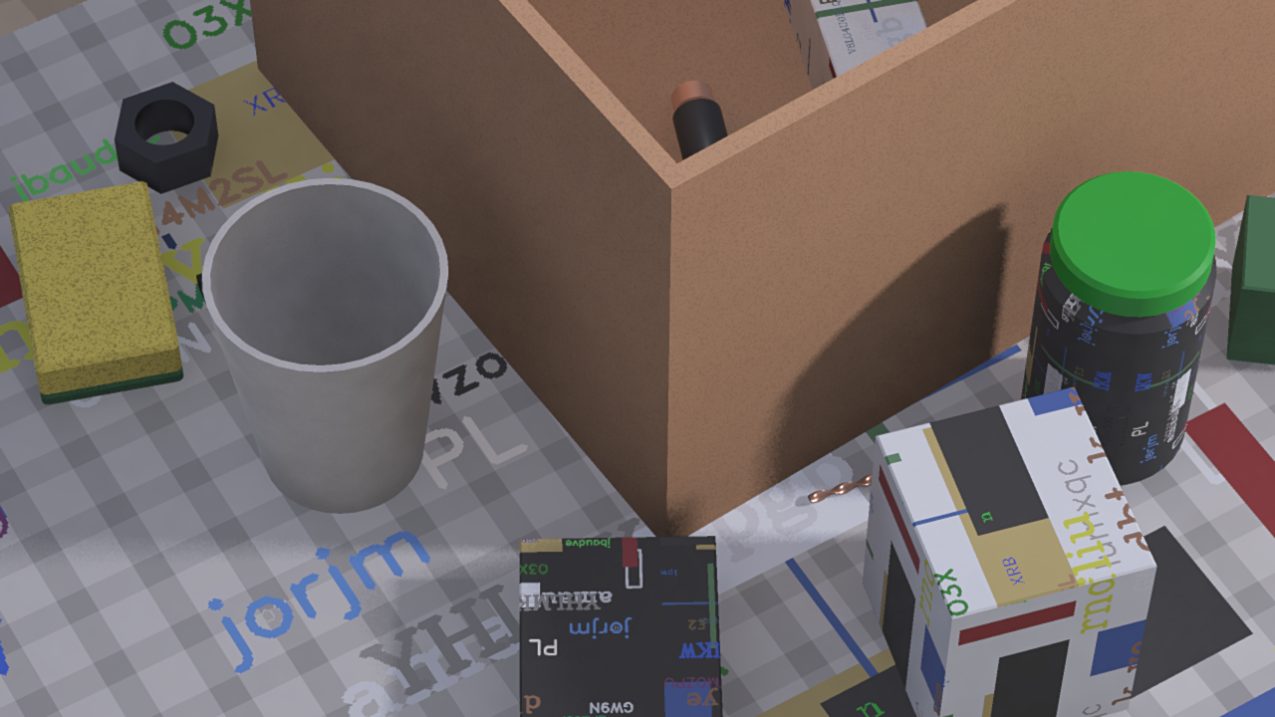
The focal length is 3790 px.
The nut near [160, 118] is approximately four centimetres in width.
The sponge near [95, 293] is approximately six centimetres in width.
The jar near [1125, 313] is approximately six centimetres in width.
